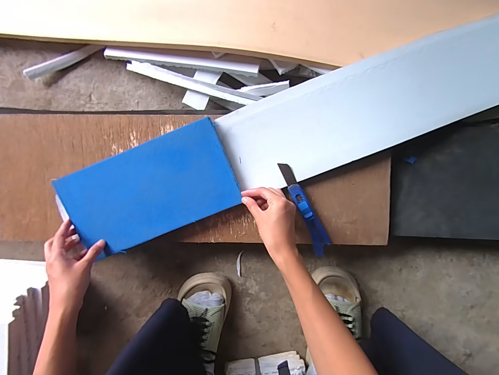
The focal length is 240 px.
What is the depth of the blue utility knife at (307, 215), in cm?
42.6
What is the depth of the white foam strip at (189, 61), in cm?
44.1
